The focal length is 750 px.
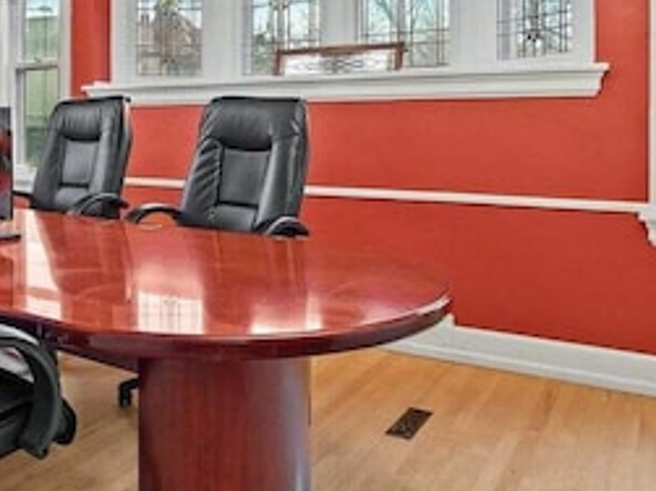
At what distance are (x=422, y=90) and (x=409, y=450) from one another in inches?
66.4

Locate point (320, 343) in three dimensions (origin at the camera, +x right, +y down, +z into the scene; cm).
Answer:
(-2, 15, 129)

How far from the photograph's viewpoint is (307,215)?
3.97m

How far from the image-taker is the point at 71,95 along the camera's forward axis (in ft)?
14.5

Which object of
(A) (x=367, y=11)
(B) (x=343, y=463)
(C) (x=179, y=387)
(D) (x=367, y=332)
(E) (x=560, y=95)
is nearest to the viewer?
(D) (x=367, y=332)

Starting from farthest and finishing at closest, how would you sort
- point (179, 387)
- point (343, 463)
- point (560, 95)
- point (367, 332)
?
point (560, 95)
point (343, 463)
point (179, 387)
point (367, 332)

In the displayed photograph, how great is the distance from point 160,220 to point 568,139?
2063mm

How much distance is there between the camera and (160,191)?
4.28m

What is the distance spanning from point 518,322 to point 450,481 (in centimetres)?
124

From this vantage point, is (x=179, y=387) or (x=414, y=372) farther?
(x=414, y=372)

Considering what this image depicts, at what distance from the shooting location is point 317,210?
3942 millimetres

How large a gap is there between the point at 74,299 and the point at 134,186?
3006 mm

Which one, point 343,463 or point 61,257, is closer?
point 61,257

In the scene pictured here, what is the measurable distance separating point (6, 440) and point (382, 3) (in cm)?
341

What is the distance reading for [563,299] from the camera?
3.47 metres

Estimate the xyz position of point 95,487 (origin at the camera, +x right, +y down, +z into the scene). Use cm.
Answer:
(-68, 69, 220)

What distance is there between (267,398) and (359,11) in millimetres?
2975

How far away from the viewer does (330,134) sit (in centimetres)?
387

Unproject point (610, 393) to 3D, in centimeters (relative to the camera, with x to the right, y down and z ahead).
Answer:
(104, 54, 336)

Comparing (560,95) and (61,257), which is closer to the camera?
(61,257)

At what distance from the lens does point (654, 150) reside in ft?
10.6

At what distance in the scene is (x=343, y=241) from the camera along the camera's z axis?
388 centimetres

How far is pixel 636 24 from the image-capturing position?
10.5 feet
